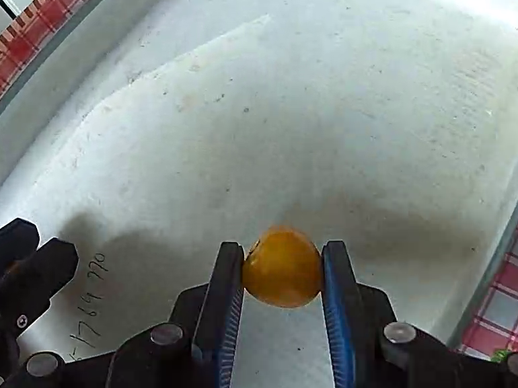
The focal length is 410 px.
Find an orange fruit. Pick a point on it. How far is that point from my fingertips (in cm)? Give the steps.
Where the fingertips would meet: at (282, 265), depth ≈ 12.9 cm
Orange fruit: at (280, 274), depth ≈ 11.2 cm
Forward = object depth - fingertip depth = 11.2 - 12.9 = -1.7 cm
Right of the fingertips ≈ -0.1 cm
Down from the fingertips ≈ -0.3 cm
Total distance = √(forward² + right² + down²) = √((-1.7)² + (-0.1)² + (-0.3)²) = 1.7 cm
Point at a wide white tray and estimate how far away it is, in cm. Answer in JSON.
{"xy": [332, 70], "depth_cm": 18.0}
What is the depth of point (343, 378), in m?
0.074
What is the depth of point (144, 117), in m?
0.186
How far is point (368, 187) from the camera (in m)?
0.153
